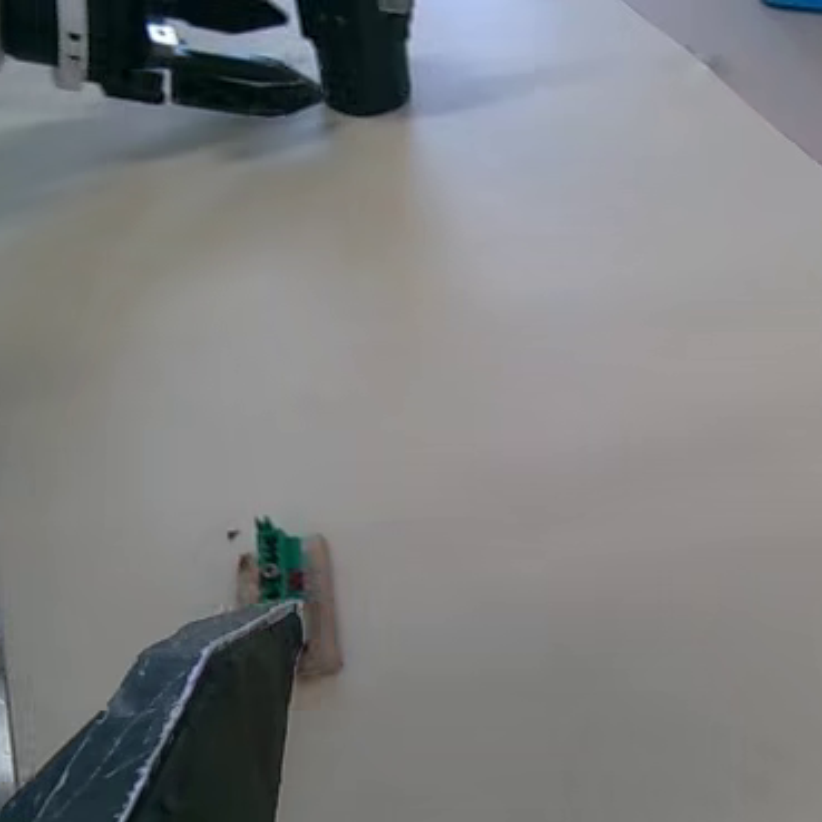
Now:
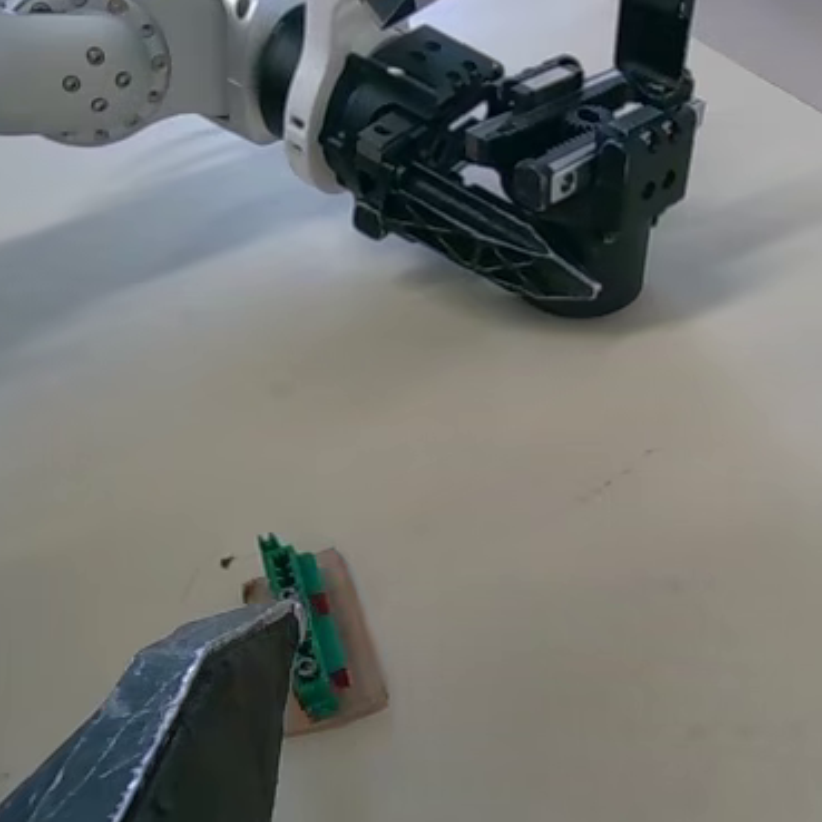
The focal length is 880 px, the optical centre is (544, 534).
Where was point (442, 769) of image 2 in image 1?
[374, 729]
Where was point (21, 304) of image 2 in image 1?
[101, 286]
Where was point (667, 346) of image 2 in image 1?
[642, 390]
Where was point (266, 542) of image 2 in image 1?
[261, 523]
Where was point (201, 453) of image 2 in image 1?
[229, 437]
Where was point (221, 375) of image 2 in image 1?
[257, 370]
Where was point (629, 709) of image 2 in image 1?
[536, 701]
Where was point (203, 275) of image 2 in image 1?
[258, 277]
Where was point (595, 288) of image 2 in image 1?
moved
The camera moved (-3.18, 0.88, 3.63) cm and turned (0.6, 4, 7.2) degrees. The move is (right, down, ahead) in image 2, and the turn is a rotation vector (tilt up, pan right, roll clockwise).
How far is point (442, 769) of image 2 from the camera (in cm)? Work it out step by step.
Match in image 1: (374, 729)
Lens distortion: small
Without the rotation = (374, 729) rotated by (-0.6, -4, -7.2) degrees = (336, 766)
Disparity in x = 336 - 442 = -106 px
Pixels from centre = 336 - 544 = -208 px
Depth = (focal length * move right - pixels from centre * move ahead) / disparity = (880 * (-3.18) - (-208) * 3.63) / (-106) = (-2798.4 - (-755.04)) / (-106) = -2043.36 / (-106) = 19.3 cm
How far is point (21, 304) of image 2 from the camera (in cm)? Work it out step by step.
Match in image 1: (101, 286)
Lens distortion: too large to triangulate
Estimated depth ~ 30.5 cm
